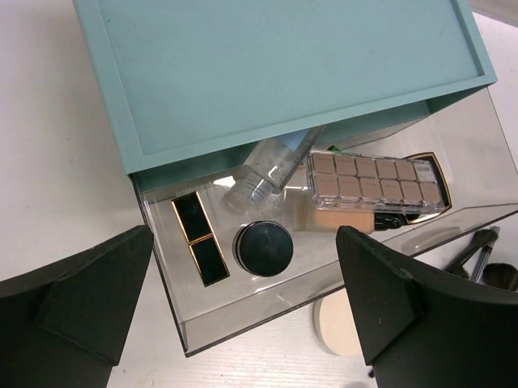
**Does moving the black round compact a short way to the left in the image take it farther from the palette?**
yes

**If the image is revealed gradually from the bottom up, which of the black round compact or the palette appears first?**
the black round compact

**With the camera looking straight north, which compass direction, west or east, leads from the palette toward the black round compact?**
west

